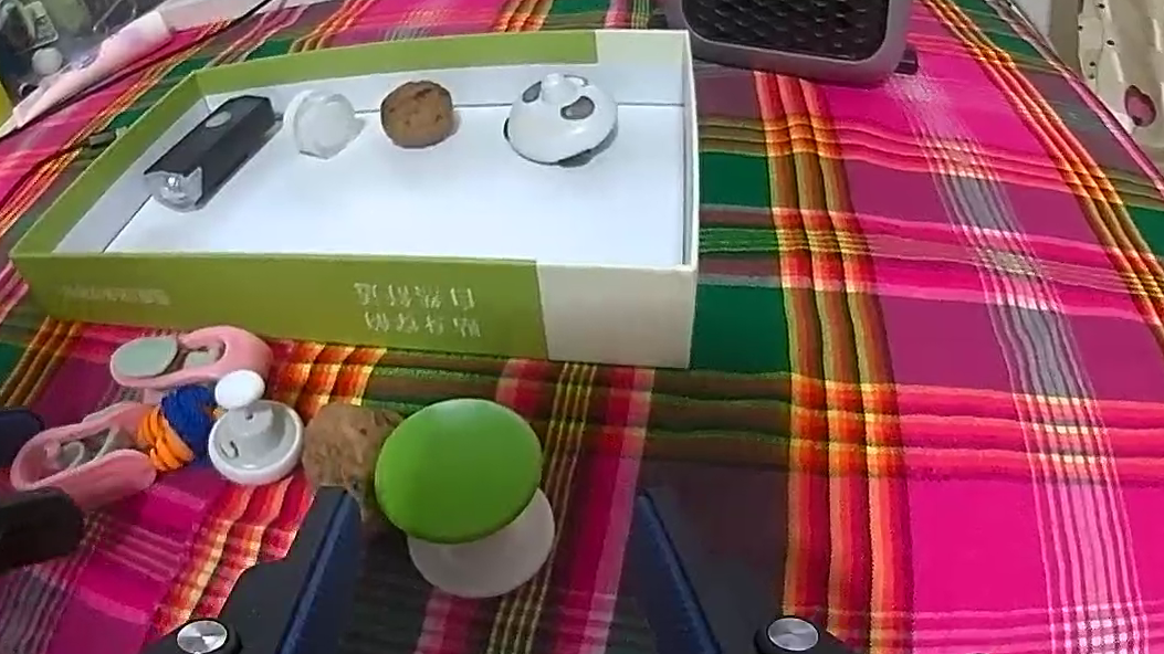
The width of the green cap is 0.033 metres.
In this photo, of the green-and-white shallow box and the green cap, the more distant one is the green-and-white shallow box.
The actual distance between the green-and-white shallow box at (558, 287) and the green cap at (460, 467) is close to 0.053 metres.
